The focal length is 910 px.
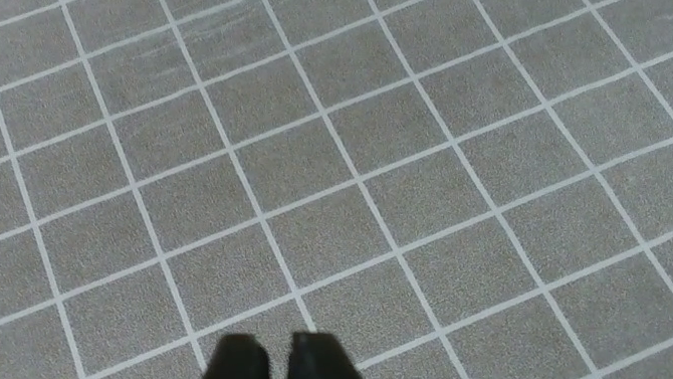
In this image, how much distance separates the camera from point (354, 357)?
368 mm

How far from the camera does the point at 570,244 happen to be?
0.394 metres

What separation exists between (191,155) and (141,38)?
73 mm

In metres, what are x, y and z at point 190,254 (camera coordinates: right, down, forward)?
(-0.063, 0.028, 0.387)

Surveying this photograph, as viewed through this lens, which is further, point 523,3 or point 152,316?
point 523,3

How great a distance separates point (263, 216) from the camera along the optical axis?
1.302 ft

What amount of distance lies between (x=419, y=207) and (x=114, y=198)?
0.445 feet

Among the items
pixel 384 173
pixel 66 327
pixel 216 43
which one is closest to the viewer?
pixel 66 327

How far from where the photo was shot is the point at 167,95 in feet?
1.401

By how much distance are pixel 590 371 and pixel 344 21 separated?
0.198 m

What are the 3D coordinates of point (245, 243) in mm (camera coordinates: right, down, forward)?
(-39, 24, 390)

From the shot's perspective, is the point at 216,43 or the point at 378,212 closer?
the point at 378,212

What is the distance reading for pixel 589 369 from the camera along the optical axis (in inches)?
14.50

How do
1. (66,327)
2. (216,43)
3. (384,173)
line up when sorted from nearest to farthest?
1. (66,327)
2. (384,173)
3. (216,43)

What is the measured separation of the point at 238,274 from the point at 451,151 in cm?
11.2

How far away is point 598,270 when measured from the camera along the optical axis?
38.8cm

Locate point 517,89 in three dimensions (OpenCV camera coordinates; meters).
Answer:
(0.084, -0.046, 0.431)

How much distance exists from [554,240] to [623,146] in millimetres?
58

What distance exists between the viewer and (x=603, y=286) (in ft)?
1.263

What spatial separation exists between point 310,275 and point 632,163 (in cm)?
15.1

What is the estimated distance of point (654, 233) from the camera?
1.302ft

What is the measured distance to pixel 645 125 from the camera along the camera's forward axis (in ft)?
1.387
